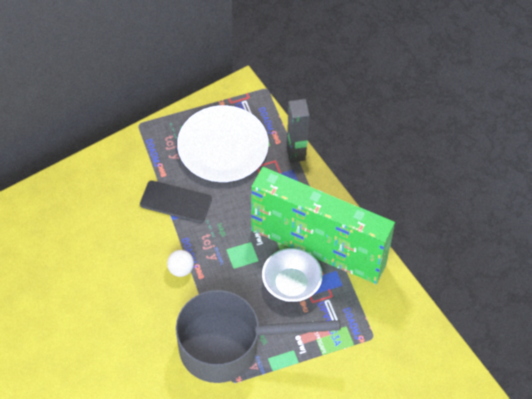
Estimate the distance from the camera to the box seen at 321,225. A rough figure will do. Don't use digits. Answer: Two hundred eighty-four centimetres.
Between the phone seen at 175,201 and the plate seen at 223,143, what's the distance? A rough figure will do. Don't use digits. Answer: Nineteen centimetres.
Depth to the phone seen at 175,201, please. A rough figure will do. Don't use digits. Answer: Three hundred three centimetres.
What's the 3D distance the box seen at 321,225 to the bowl seen at 292,274? A rough figure will do. Don't use digits. Answer: Sixteen centimetres.
Depth reading at the plate seen at 223,143? A rough figure will do. Don't use digits. Answer: Three hundred eleven centimetres.
The bowl seen at 292,274 is how far from the camera? A rough figure will do. Don't use digits. Answer: Two hundred ninety-four centimetres.
ok so the spot at pixel 524,37 and the spot at pixel 73,225, which one is further away from the camera in this shot Answer: The spot at pixel 524,37.
